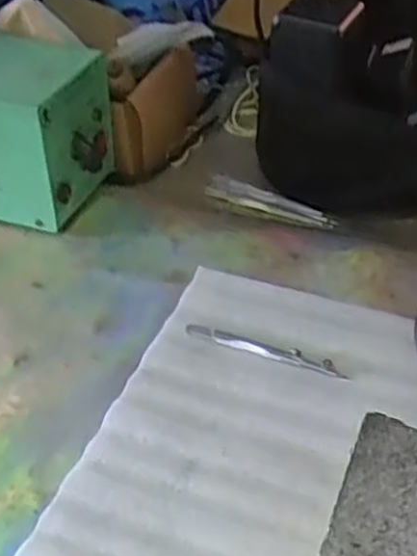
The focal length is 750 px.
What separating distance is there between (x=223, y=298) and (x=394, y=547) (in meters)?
0.238

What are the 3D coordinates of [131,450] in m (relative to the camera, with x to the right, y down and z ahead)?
(-0.045, 0.101, 0.432)

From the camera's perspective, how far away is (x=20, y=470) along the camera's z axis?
0.433m

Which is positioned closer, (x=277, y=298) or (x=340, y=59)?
(x=277, y=298)

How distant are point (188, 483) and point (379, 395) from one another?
4.99 inches

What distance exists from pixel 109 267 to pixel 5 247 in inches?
3.48

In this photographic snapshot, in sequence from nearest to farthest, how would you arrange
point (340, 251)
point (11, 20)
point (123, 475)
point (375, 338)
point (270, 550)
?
point (270, 550) → point (123, 475) → point (375, 338) → point (340, 251) → point (11, 20)

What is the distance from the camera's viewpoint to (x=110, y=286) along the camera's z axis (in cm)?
54.1

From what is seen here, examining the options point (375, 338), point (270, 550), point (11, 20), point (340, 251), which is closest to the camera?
point (270, 550)

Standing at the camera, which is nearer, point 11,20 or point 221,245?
point 221,245

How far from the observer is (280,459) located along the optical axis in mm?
416

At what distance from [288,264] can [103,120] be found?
7.58 inches

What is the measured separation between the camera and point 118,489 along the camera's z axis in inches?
16.18

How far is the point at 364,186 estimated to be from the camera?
23.71 inches

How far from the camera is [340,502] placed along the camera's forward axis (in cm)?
33.2

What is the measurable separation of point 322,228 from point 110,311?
0.563 feet

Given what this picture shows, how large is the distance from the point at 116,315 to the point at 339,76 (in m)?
0.241

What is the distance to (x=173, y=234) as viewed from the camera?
0.573 metres

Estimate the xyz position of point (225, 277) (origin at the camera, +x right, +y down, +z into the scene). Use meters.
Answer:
(0.013, 0.001, 0.523)

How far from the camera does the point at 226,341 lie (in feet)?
1.591

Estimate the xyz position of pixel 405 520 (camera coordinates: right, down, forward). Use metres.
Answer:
(0.089, 0.109, 0.321)

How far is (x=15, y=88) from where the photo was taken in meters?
0.544

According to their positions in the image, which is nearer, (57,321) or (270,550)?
(270,550)
